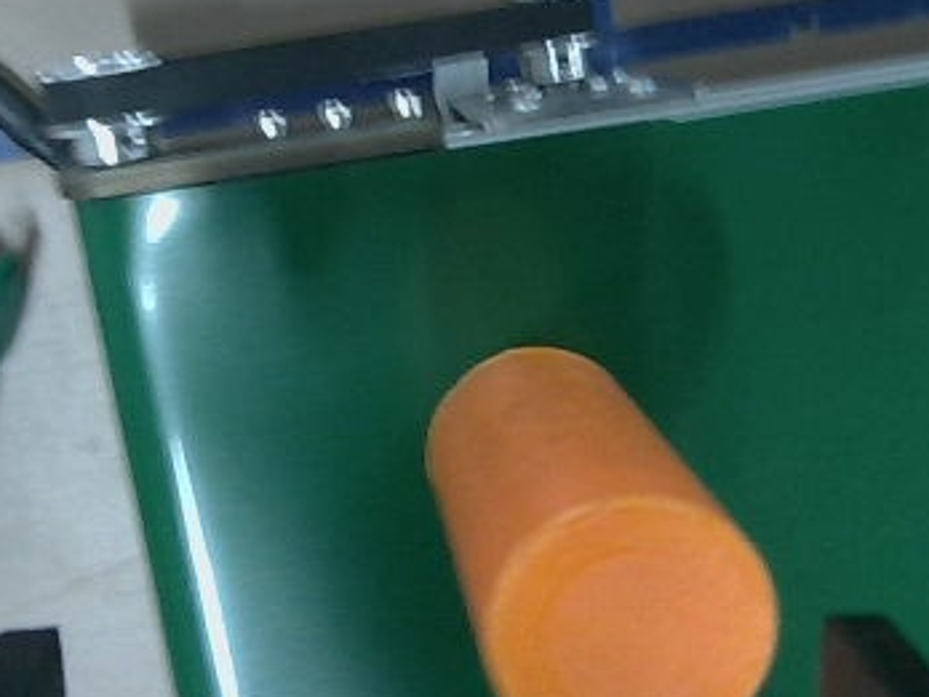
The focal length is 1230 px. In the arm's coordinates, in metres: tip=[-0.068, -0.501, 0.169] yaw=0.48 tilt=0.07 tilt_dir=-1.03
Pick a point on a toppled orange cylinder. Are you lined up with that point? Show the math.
Toppled orange cylinder: at (623, 602)
Where the gripper would land: (391, 383)
Offset right in the image ≈ 0.034 m
Offset up in the image ≈ -0.014 m
Image right, in the arm's axes = (cos(yaw), sin(yaw)) = (cos(0.48), sin(0.48)) = (0.887, 0.462)
Image up, in the arm's axes = (-sin(yaw), cos(yaw)) = (-0.462, 0.887)
Move = offset right × image right + offset up × image up = 0.034 × (0.887, 0.462) + (-0.014) × (-0.462, 0.887) = (0.037, 0.003) m
New position = tip + move = (-0.068, -0.501) + (0.037, 0.003) = (-0.031, -0.498) m
Distance to move = √(0.037² + 0.003²) = 0.037 m
Lined up (within 0.02 m)? 0.037 ≥ 0.02, so no
